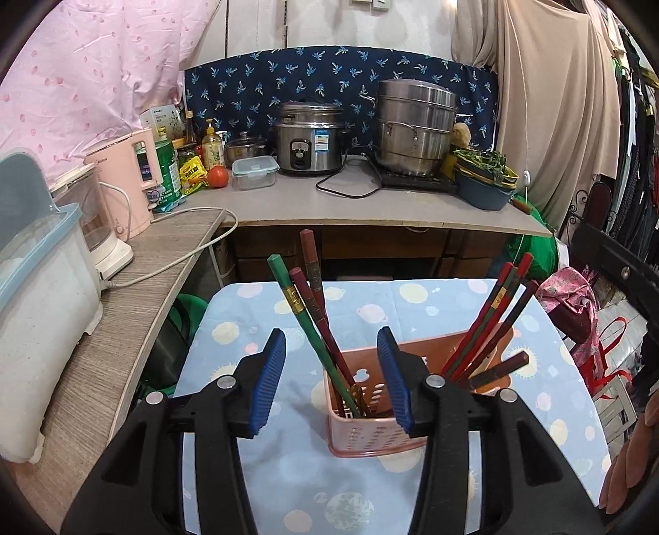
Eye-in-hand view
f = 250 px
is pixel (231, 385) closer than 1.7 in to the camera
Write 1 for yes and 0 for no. 0
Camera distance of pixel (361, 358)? Approximately 196 mm.
